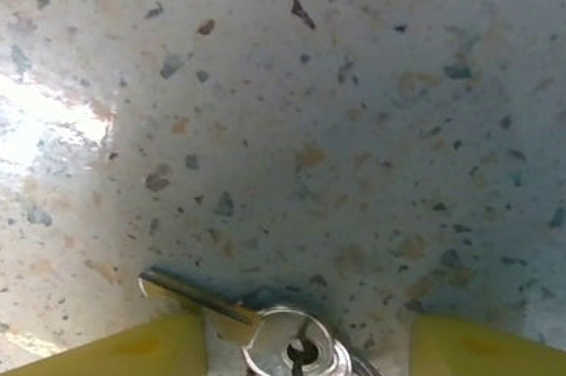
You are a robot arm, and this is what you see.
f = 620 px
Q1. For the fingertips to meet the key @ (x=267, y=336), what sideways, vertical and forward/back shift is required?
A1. The move is 0.006 m left, 0.003 m up and 0.001 m back.

